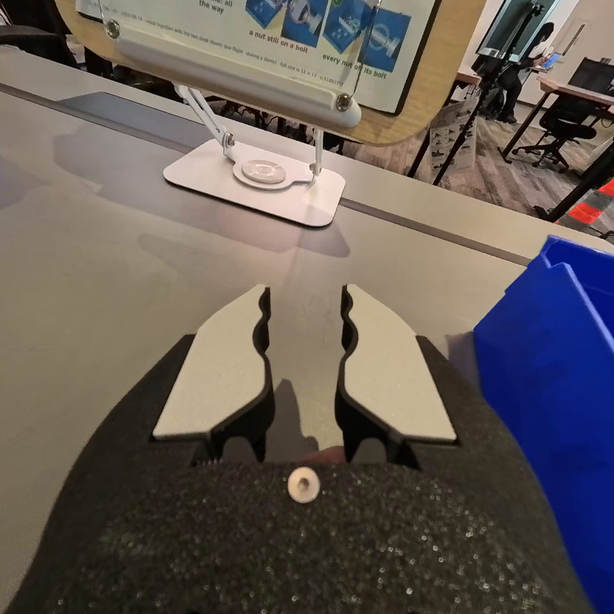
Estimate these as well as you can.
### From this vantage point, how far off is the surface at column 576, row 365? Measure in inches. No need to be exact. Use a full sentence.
The image puts the surface at column 576, row 365 at a depth of 5 inches.

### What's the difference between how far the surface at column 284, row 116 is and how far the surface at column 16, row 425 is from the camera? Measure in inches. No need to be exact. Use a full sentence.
Relative to the camera, the surface at column 284, row 116 is deeper than the surface at column 16, row 425 by 3 inches.

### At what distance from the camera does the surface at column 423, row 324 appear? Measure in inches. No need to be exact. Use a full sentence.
Measured from the camera, the surface at column 423, row 324 is 10 inches away.

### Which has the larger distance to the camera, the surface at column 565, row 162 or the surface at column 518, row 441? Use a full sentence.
Of the surface at column 565, row 162 and the surface at column 518, row 441, the one with the larger depth is the surface at column 565, row 162.

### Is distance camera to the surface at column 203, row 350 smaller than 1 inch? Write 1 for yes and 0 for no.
0

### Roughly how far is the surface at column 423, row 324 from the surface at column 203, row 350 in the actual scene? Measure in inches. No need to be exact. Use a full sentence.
The segment joining the surface at column 423, row 324 and the surface at column 203, row 350 has a length of 9 inches.

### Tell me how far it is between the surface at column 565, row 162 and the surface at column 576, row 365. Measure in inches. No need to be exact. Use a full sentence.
The direct distance between the surface at column 565, row 162 and the surface at column 576, row 365 works out to 192 inches.

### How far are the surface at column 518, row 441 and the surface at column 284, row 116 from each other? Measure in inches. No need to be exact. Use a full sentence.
The distance from the surface at column 518, row 441 to the surface at column 284, row 116 is 12 inches.

